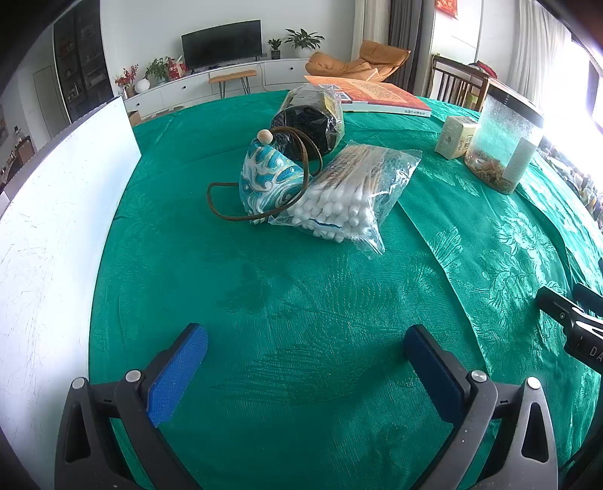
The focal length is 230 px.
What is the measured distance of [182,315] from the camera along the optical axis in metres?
0.111

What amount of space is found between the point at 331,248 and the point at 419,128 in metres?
0.282

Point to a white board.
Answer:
[49, 226]

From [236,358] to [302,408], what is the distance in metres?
0.038

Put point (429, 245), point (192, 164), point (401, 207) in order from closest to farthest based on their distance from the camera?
point (429, 245) < point (401, 207) < point (192, 164)

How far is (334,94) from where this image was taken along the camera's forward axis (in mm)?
211

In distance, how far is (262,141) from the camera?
11.8 centimetres

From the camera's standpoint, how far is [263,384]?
0.093 metres

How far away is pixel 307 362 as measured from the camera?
0.327ft

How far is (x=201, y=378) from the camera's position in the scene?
0.302 feet

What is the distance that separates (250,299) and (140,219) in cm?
12.7

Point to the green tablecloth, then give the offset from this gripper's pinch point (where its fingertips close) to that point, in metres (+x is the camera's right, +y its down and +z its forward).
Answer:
[302,302], offset (-0.001, -0.012, -0.013)

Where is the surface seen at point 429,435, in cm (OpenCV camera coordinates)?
(5.9, 8.4, 7.5)

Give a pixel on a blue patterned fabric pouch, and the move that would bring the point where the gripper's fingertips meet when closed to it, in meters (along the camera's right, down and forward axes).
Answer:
[270,181], offset (-0.020, -0.079, -0.002)

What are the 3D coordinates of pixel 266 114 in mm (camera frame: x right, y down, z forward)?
(-56, -206, 283)

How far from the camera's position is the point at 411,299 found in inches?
4.66

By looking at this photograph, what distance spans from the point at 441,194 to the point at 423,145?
0.108 meters

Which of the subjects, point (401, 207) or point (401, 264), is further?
point (401, 207)

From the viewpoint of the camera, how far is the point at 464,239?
0.147 meters

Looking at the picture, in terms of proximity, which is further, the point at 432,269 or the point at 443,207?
the point at 443,207
